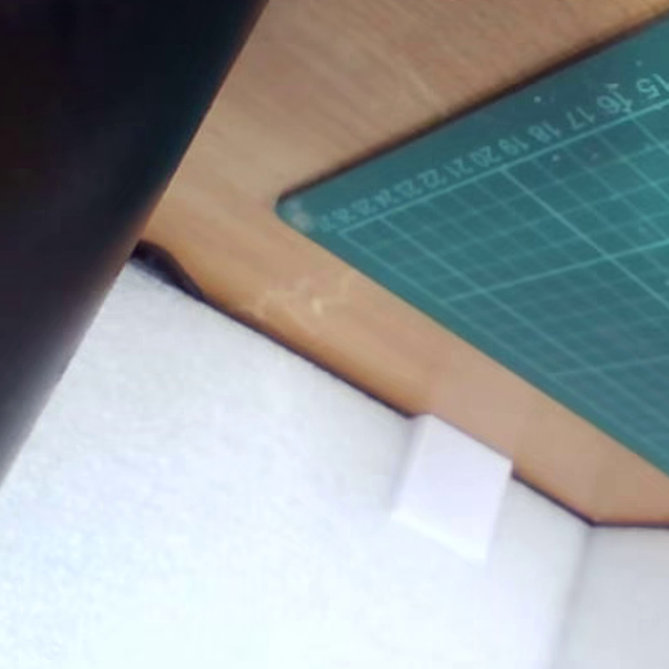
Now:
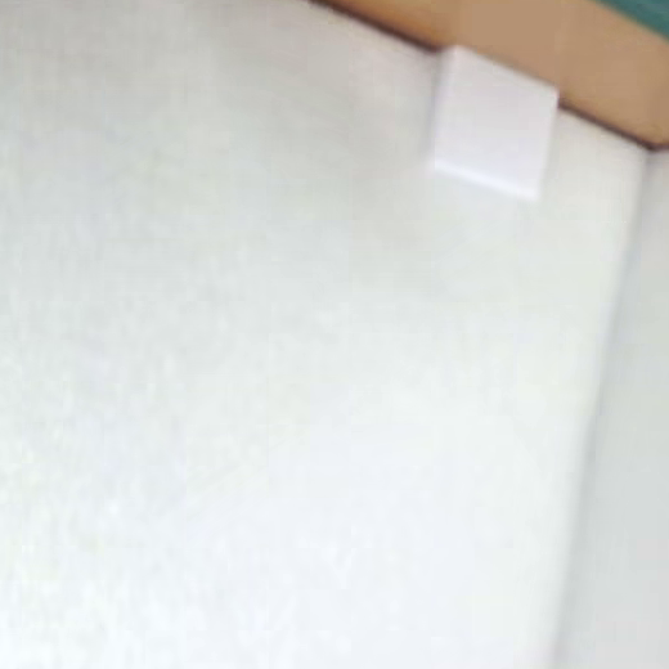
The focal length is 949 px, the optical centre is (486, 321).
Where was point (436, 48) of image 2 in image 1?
[412, 415]
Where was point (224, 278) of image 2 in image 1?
[191, 592]
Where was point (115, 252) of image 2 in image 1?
[102, 556]
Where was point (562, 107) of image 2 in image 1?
[515, 477]
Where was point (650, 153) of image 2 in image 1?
[590, 528]
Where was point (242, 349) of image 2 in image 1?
[192, 663]
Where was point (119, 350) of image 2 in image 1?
[81, 649]
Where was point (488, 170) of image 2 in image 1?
[443, 522]
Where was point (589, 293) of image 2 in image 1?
[525, 654]
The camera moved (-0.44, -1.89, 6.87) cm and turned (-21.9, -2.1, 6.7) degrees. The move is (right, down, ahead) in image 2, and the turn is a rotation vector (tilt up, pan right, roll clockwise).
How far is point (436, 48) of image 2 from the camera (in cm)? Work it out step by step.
Match in image 1: (412, 415)
Lens distortion: small
Corrected for the turn = (412, 415) rotated by (21.9, 2.1, -6.7) degrees = (435, 52)
Disparity in y = 52 − 48 = 4 px, too small to triangulate
Depth ≈ 49.6 cm
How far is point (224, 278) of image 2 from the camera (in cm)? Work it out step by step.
Match in image 1: (191, 592)
Lens distortion: small
Corrected for the turn = (191, 592) rotated by (21.9, 2.1, -6.7) degrees = (251, 251)
Disparity in x = 251 − 224 = 27 px
Pixels from centre = 251 − 486 = -235 px
Depth = (focal length × move right − pixels from centre × move ahead) ÷ disparity = (949 × (-0.44) − (-235) × 6.87) ÷ 27 = (-417.56 − (-1614.45)) ÷ 27 = 1196.89 ÷ 27 = 44.3 cm
